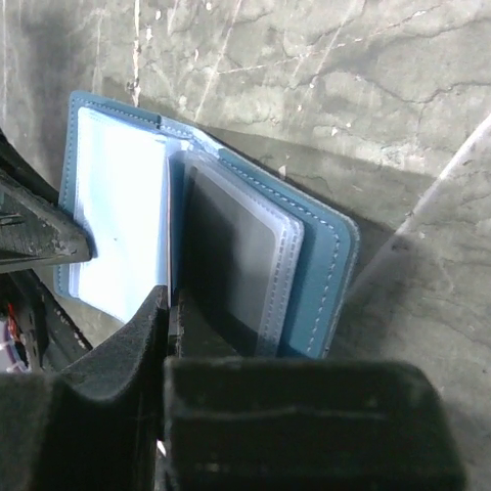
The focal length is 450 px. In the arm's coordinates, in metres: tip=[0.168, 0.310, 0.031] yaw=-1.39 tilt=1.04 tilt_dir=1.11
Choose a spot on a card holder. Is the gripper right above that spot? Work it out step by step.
Card holder: at (306, 266)
Where the gripper would land: (228, 282)
Offset right in the picture ≈ 0.046 m
Offset up in the picture ≈ 0.025 m
Picture right, in the arm's axes = (cos(yaw), sin(yaw)) = (cos(-1.39), sin(-1.39)) = (0.180, -0.984)
Picture up, in the arm's axes = (-sin(yaw), cos(yaw)) = (0.984, 0.180)
Move = offset right · picture right + offset up · picture up = 0.046 · (0.180, -0.984) + 0.025 · (0.984, 0.180) = (0.033, -0.041) m
New position = tip + move = (0.168, 0.310) + (0.033, -0.041) = (0.201, 0.269) m
Distance to move = √(0.033² + (-0.041)²) = 0.053 m
Lined up (within 0.02 m)? 0.053 ≥ 0.02, so no
